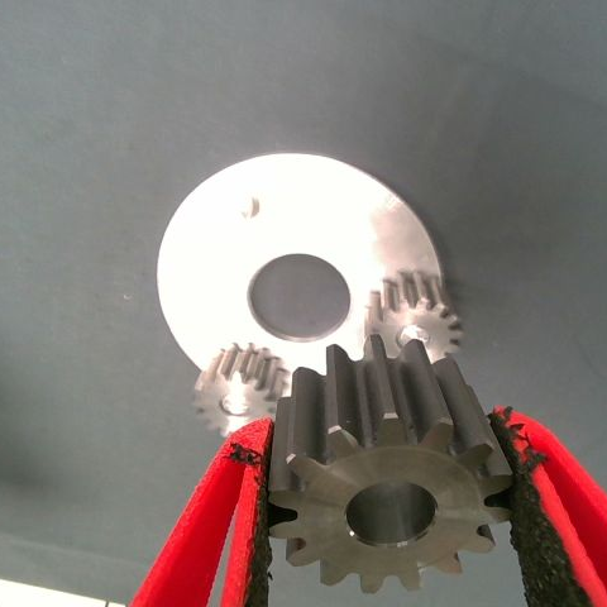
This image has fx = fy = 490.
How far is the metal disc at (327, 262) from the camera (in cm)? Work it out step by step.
Actual span ≈ 13.0 cm
Endpoints: (158, 262), (438, 262)
Apparent span = 438 - 158 = 280 px
Depth = focal length × actual span / apparent span = 490 × 13.0 / 280 = 22.8 cm
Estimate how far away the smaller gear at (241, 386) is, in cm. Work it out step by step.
Actual span ≈ 4.6 cm
Endpoints: (199, 410), (282, 364)
Apparent span = √((282 - 199)² + (410 - 364)²) = 95 px
Depth = focal length × actual span / apparent span = 490 × 4.6 / 95 = 23.7 cm
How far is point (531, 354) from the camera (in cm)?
25.4
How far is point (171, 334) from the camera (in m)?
0.256
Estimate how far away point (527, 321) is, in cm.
24.4
